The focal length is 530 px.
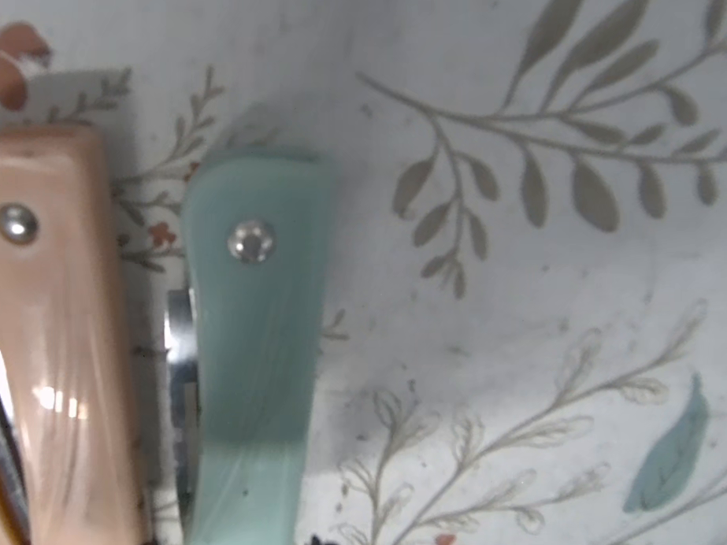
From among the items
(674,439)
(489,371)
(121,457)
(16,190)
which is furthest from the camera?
(674,439)

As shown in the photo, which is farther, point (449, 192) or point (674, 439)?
point (674, 439)

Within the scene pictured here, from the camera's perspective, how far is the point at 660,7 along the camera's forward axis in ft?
0.283

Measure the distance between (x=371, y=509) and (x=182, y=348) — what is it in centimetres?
5.7

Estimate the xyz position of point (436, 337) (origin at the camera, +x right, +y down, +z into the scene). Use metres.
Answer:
(0.012, 0.011, 0.101)

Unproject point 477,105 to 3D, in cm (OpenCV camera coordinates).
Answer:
(1.6, -2.3, 8.4)

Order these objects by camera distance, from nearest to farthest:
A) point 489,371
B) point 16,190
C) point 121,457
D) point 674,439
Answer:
1. point 16,190
2. point 121,457
3. point 489,371
4. point 674,439

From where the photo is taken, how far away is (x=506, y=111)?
3.39 inches

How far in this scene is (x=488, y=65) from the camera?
0.082m

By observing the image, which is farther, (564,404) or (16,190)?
(564,404)

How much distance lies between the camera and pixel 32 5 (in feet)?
0.200

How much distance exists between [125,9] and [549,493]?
4.76 inches

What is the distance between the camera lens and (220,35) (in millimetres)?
70

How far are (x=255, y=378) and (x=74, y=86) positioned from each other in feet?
0.157

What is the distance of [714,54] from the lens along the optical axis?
0.301 feet

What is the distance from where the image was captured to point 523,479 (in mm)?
123

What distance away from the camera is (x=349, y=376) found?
9.9cm

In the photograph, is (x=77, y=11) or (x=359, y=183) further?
(x=359, y=183)

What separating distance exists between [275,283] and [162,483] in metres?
0.052

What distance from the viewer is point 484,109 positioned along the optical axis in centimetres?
8.5

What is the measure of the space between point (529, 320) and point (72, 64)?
85 millimetres

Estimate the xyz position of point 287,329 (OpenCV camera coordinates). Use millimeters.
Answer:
(-12, 8, 79)

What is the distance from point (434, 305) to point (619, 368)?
0.136ft
